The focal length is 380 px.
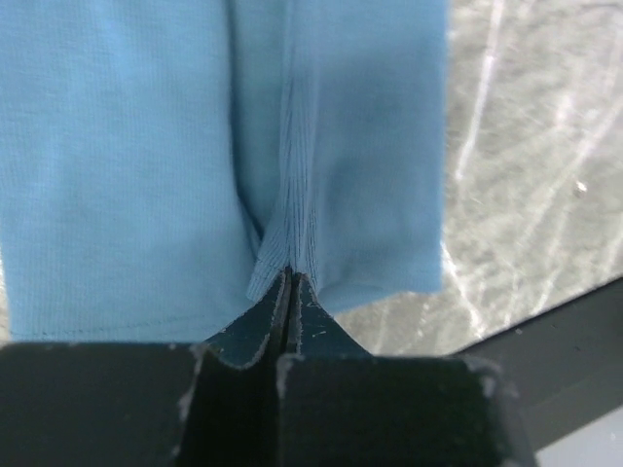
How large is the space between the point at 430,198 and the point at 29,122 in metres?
0.165

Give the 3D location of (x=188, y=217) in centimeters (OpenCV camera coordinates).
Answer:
(-4.9, -0.8, 15.4)

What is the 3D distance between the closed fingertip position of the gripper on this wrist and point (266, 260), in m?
0.023

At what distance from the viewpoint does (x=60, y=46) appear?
127mm

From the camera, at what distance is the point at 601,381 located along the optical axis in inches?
10.75

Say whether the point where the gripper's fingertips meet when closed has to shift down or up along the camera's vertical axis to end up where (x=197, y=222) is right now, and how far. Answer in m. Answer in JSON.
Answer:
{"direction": "up", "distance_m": 0.023}

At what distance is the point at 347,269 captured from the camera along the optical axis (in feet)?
0.590

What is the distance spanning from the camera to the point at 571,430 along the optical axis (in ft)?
0.929

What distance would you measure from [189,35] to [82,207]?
0.076m

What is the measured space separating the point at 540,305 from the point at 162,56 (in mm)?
244

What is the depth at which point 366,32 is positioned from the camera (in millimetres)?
153

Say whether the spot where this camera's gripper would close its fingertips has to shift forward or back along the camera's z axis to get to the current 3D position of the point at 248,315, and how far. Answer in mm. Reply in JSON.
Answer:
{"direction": "back", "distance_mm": 51}

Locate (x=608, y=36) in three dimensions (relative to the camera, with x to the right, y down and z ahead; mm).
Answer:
(146, -98, 185)

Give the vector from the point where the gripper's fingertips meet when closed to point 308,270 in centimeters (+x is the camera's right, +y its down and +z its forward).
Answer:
(0.5, -0.3, 1.6)

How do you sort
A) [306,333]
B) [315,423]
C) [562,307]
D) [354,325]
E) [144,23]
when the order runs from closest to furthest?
[315,423]
[306,333]
[144,23]
[354,325]
[562,307]

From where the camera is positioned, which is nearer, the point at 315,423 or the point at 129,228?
the point at 315,423

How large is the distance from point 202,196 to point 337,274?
0.070 meters

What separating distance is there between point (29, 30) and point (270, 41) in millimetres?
80

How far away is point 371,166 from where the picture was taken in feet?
0.561

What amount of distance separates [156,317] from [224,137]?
0.080 meters

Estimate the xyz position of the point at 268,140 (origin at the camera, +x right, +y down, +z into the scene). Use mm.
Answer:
(-17, -39, 156)

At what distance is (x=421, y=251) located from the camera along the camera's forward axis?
188 mm

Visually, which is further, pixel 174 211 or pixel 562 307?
pixel 562 307

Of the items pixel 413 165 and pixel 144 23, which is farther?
pixel 413 165

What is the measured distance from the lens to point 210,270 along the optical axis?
0.162 metres

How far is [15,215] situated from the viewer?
13.9 centimetres

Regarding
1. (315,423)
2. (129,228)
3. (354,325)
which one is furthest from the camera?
(354,325)
